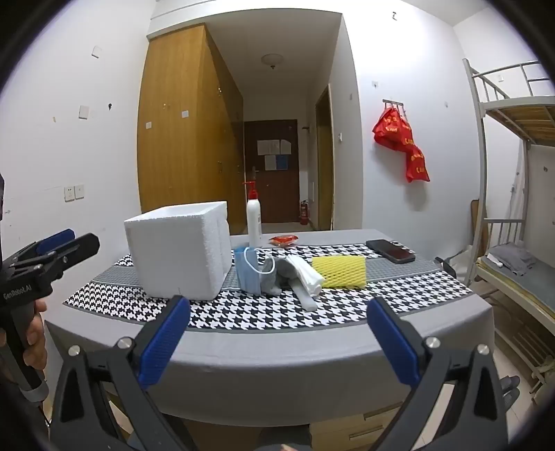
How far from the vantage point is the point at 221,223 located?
44.9 centimetres

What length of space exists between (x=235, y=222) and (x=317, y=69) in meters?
2.552

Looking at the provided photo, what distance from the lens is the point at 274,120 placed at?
370.7 cm

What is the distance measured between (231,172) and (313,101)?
1.773 metres

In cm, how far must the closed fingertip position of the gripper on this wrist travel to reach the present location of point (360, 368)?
20.4

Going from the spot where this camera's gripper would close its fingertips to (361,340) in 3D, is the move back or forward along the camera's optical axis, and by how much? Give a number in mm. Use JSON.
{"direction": "forward", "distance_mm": 126}

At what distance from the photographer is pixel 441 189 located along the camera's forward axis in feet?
4.801

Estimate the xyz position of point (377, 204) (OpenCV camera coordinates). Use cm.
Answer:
(77.3, -24.8, 150.7)

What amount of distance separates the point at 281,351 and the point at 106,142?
1.685 metres

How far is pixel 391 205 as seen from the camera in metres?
1.508

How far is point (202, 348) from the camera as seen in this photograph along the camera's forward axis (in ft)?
0.828

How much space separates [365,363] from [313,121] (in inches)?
137.06

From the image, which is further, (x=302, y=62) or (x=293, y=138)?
(x=293, y=138)

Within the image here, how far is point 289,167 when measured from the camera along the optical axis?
13.033 ft

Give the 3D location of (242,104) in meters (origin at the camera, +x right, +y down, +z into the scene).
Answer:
(-0.687, -2.536, 3.485)

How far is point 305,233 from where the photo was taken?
0.781 metres

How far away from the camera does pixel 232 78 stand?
2587 millimetres

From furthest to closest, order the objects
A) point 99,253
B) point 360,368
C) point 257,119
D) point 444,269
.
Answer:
point 257,119 → point 444,269 → point 99,253 → point 360,368

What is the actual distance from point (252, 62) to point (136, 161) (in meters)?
2.013

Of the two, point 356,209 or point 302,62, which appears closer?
point 356,209

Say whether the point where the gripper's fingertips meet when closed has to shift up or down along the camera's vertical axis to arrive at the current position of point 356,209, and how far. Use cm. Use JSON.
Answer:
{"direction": "up", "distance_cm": 25.6}

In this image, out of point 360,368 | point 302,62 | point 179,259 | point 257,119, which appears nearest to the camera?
point 360,368

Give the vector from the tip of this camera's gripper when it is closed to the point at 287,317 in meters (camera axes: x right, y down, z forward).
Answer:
(0.014, 0.093, 0.193)

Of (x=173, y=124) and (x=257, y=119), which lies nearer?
(x=173, y=124)

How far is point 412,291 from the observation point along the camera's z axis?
35.0 cm

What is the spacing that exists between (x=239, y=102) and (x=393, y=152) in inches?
116.82

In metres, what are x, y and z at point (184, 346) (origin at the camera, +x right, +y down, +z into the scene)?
(-0.133, 0.156, 0.251)
